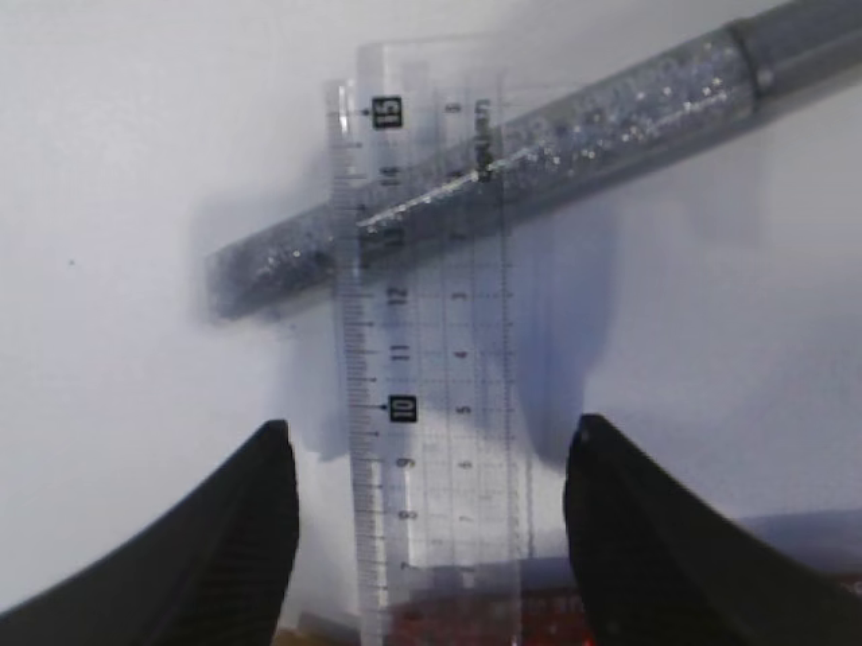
Estimate the left/right move needed to align the gripper with the silver glitter glue pen at pixel column 566, row 135.
2 centimeters right
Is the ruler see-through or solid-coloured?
The ruler is see-through.
What's the planar correction from the current tool axis to the ruler at pixel column 424, row 350?
0 centimeters left and 2 centimeters up
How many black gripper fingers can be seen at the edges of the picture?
Two fingers
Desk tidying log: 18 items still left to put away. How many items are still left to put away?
There are 18 items still left to put away.
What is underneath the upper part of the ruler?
A silver, glittery pen-like tube is under the upper part of the ruler.
